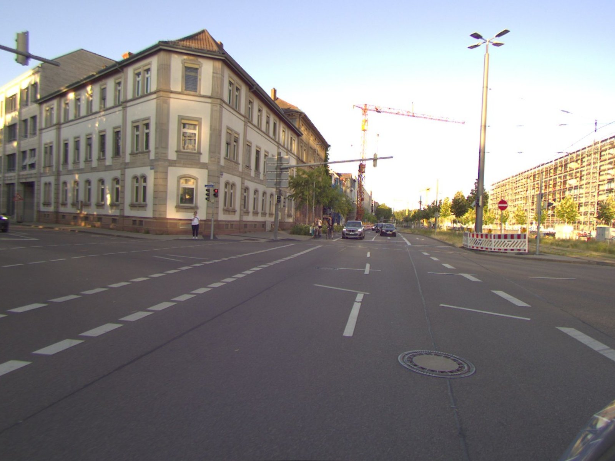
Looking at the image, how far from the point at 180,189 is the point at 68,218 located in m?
16.2

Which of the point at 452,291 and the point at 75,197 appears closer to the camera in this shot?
the point at 452,291

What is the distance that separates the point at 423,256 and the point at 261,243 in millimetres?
9380

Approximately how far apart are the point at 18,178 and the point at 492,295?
169 ft

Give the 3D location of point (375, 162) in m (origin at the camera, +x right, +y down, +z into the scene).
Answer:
(4.51, -4.32, 25.31)

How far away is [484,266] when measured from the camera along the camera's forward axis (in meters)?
13.3

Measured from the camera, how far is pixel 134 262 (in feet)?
35.8

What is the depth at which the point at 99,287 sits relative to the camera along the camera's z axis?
24.6ft

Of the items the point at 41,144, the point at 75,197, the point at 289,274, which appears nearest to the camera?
the point at 289,274

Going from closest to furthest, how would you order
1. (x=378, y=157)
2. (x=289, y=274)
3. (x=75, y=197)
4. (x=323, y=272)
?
1. (x=289, y=274)
2. (x=323, y=272)
3. (x=378, y=157)
4. (x=75, y=197)

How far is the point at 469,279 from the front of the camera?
10081 millimetres

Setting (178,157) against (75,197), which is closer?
(178,157)

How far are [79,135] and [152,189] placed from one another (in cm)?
1355

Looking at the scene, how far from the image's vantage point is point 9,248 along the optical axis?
43.1ft

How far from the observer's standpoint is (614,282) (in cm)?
1044

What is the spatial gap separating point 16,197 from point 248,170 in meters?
24.1

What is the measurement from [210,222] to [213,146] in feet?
16.7

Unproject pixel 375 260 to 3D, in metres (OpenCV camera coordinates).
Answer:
(2.61, 1.09, 14.67)

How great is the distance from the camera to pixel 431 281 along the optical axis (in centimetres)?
958

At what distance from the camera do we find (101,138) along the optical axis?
3139 centimetres

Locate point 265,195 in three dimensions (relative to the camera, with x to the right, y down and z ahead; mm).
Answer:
(-4181, -3388, 38060)

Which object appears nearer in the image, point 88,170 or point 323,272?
point 323,272

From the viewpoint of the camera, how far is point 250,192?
33688 millimetres
